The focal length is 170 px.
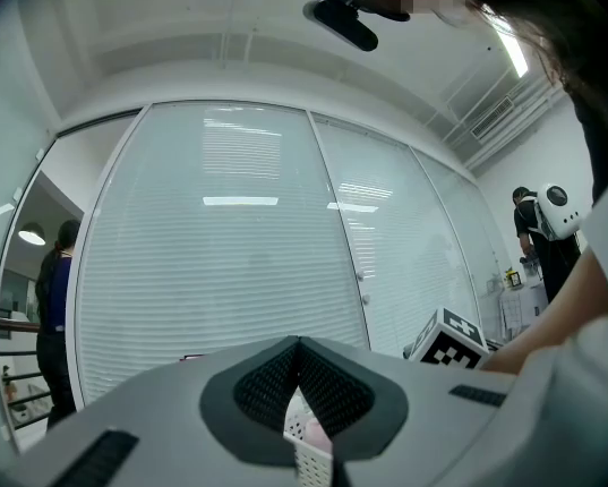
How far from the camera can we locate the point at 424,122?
7.608 ft

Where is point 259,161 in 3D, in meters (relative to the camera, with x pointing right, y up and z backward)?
(-0.210, 0.399, -0.773)

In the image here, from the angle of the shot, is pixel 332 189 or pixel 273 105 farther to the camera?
pixel 273 105

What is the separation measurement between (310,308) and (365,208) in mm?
582

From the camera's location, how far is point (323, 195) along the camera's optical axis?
804mm

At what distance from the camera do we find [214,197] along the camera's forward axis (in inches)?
24.86

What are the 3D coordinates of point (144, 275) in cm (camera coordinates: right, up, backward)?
(-54.5, -10.2, -44.4)

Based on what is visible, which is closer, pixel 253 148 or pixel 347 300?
pixel 347 300

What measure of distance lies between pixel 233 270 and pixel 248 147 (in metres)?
0.629

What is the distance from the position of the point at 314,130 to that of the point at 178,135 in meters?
0.805

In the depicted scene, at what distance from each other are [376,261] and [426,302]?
0.384 m

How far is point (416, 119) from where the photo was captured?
2.294 metres

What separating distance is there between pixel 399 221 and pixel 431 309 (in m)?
0.523

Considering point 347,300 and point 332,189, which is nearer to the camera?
point 347,300

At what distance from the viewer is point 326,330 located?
1.842ft

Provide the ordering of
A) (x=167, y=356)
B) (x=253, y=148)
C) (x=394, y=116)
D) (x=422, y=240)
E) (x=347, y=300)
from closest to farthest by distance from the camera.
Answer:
(x=167, y=356) < (x=347, y=300) < (x=253, y=148) < (x=422, y=240) < (x=394, y=116)

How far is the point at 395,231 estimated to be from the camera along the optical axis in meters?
0.876

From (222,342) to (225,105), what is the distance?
51.98 inches

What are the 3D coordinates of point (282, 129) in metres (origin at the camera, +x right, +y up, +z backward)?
(-0.124, 0.691, -0.933)

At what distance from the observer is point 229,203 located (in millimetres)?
640

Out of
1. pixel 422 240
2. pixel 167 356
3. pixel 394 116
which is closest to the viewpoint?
pixel 167 356

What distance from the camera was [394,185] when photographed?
3.526 feet

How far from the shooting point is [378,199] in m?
0.938
